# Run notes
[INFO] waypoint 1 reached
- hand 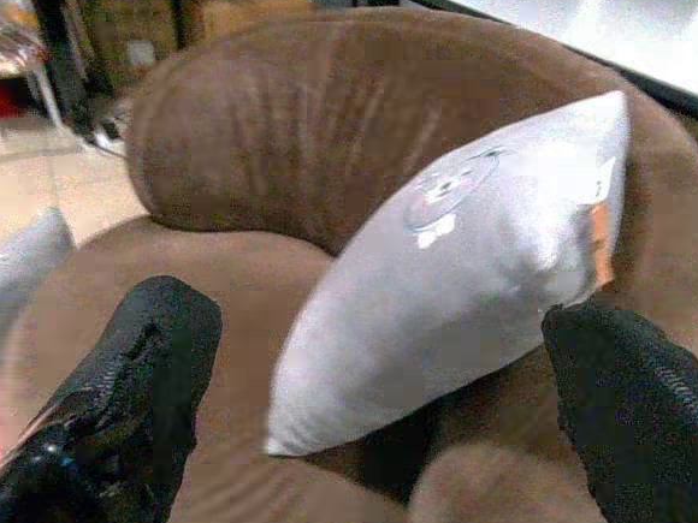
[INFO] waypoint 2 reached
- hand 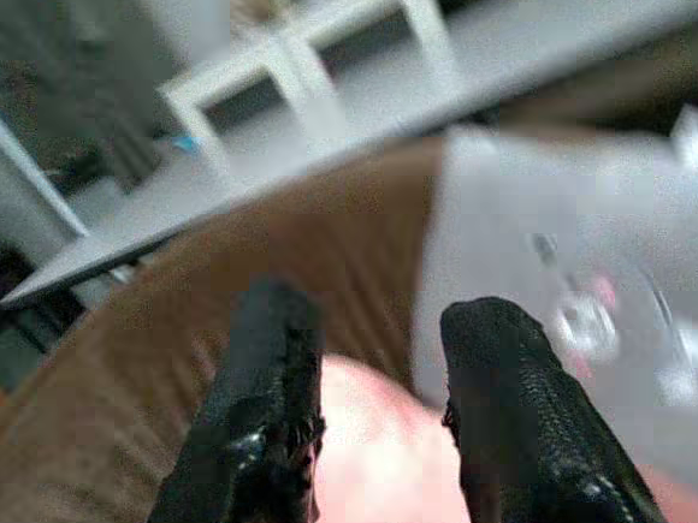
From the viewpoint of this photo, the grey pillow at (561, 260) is 21 cm away.
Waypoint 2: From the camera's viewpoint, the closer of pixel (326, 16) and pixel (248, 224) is pixel (248, 224).
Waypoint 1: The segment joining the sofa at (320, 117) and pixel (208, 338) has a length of 67 cm.
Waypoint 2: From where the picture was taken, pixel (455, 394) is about 9 cm away.
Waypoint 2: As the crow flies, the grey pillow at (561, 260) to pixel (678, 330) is 5 cm.
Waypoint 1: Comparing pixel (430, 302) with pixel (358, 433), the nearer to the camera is pixel (430, 302).
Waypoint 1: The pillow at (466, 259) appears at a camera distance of 27 cm.
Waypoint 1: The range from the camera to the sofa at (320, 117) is 72 cm.
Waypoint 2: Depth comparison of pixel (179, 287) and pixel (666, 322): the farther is pixel (179, 287).
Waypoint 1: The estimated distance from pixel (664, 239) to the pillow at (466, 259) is 23 cm.
